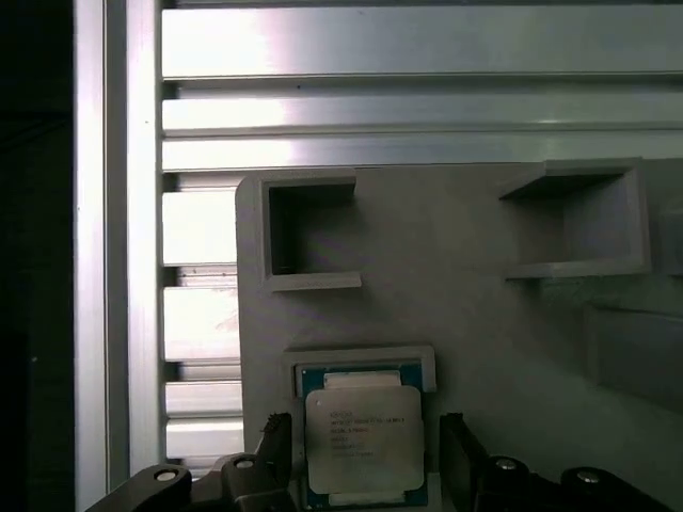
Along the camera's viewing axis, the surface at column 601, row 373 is 0.167 m out.
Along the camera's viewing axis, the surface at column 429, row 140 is 0.181 m out.
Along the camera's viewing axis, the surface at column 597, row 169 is 0.137 m out.
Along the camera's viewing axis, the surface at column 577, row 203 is 0.162 m out.
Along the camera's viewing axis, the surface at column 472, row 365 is 0.172 m out.
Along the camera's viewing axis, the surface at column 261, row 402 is 0.169 m out.
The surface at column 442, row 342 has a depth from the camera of 0.172 m.
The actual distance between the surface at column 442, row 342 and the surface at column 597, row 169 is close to 0.084 m.
